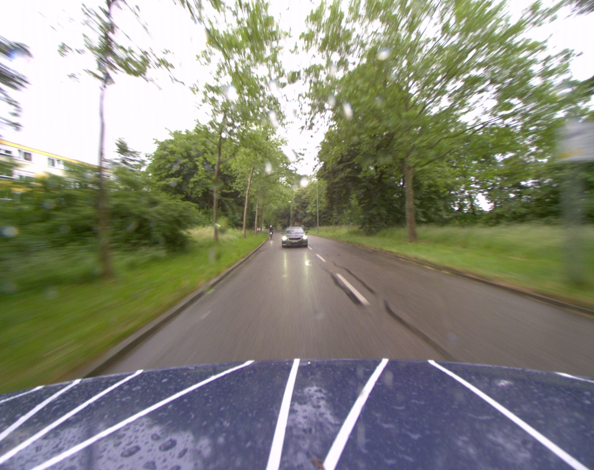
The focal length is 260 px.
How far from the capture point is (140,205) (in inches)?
427

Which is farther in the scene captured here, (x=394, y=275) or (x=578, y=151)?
(x=394, y=275)

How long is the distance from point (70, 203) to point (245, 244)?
38.2ft

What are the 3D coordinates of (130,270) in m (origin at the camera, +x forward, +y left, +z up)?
(8.56, 5.44, -1.16)

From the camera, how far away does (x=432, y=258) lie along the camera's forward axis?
10153 mm

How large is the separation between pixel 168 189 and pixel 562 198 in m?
45.5

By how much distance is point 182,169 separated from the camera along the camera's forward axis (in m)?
40.0

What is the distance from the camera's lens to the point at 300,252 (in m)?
16.4

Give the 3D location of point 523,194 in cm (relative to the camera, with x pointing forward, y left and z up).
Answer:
(2759, -2406, 434)

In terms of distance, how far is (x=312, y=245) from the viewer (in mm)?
21021

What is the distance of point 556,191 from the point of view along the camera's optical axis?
86.4 ft

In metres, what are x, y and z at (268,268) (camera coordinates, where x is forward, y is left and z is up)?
(10.62, 1.16, -1.34)

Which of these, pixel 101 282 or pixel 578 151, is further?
pixel 101 282

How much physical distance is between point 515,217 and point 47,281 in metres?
38.4

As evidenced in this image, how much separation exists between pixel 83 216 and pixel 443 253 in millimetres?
13923

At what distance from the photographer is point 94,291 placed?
20.7ft

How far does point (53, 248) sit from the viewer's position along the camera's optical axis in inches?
337

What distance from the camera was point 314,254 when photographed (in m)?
14.9

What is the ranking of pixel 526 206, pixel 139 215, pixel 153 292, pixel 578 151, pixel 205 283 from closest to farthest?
pixel 578 151
pixel 153 292
pixel 205 283
pixel 139 215
pixel 526 206

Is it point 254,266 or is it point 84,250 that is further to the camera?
point 254,266

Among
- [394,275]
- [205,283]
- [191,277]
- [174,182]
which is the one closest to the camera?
[205,283]

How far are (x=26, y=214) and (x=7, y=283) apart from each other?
27.3ft

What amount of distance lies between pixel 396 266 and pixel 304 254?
18.6ft
